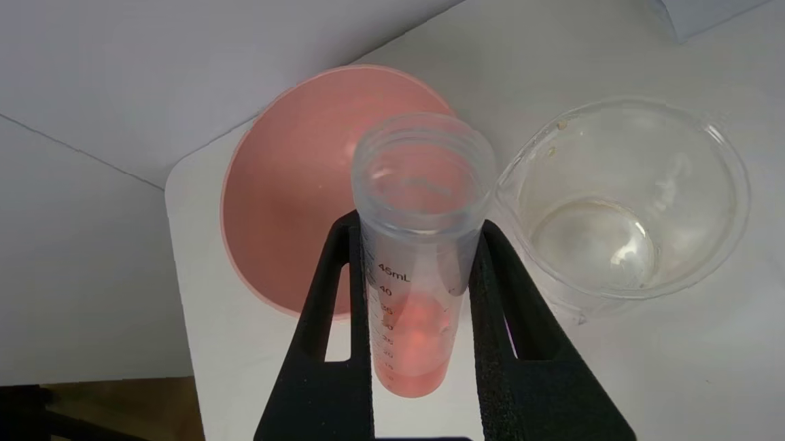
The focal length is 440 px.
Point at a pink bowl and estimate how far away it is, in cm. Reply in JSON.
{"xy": [288, 196], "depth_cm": 30.0}
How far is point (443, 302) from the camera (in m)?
0.121
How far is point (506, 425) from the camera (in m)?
0.074
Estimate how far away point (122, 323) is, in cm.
60.1
